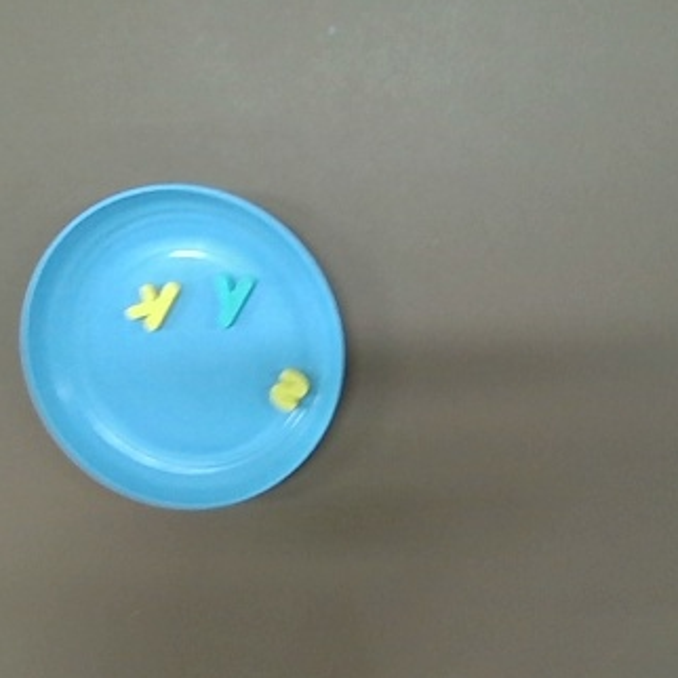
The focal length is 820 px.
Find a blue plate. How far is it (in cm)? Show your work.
Pixel: (194, 407)
Opposite edges: (22, 347), (344, 347)
Span in the image = 344 - 22 = 322 px
True span ≈ 19.8 cm
Distance from the camera = focal length · true span / span in the image = 820 · 19.8 / 322 = 50.4 cm
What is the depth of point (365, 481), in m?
0.529
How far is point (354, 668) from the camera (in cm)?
57.0
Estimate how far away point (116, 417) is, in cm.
52.5
